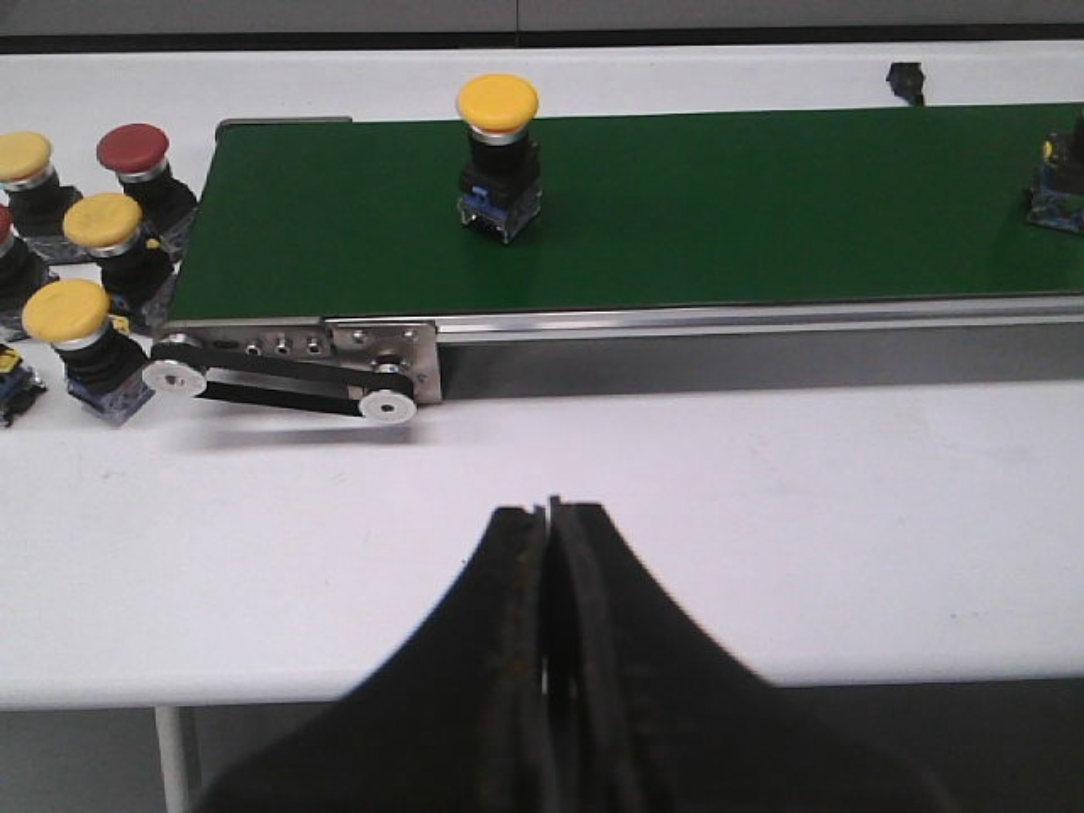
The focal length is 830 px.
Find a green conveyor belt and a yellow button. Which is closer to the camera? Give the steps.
Green conveyor belt: pixel (796, 204), depth ≈ 44.4 cm
Yellow button: pixel (498, 102), depth ≈ 37.8 cm
Comparison: 37.8 < 44.4
Answer: yellow button
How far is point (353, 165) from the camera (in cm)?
46.4
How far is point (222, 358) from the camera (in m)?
0.387
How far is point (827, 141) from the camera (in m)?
0.474
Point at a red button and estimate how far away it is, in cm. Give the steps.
Pixel: (132, 148)
Edge pixels: (97, 149), (166, 149)
Size in the image = 166 - 97 = 69 px
True size ≈ 3.7 cm
Depth = focal length × true size / size in the image = 830 × 3.7 / 69 = 44.5 cm
